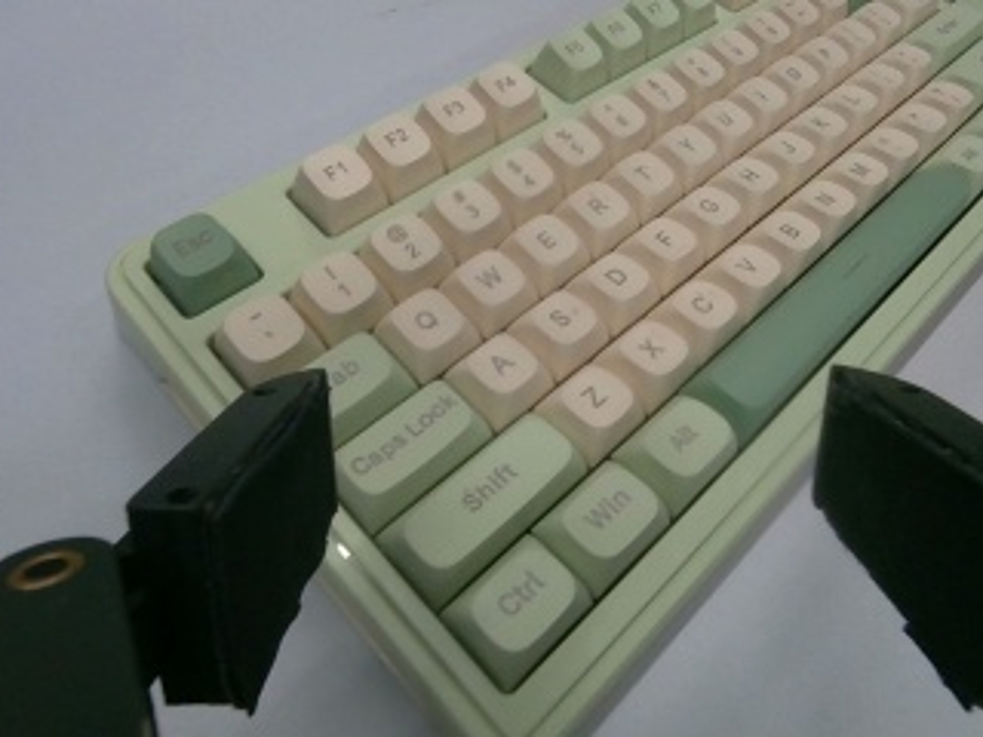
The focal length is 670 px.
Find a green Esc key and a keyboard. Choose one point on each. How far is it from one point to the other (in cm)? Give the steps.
Green Esc key: at (201, 268), depth: about 14.4 cm
Keyboard: at (686, 213), depth: about 17.4 cm
Difference across the image: about 11.5 cm
Depth difference = 17.4 - 14.4 = 3.0 cm
Total distance = sqrt(difference across the image^2 + depth difference^2) = sqrt(11.5^2 + 3.0^2) = 11.9 cm
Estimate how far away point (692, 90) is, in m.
0.201
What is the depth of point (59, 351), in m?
0.174
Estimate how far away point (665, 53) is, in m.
0.216
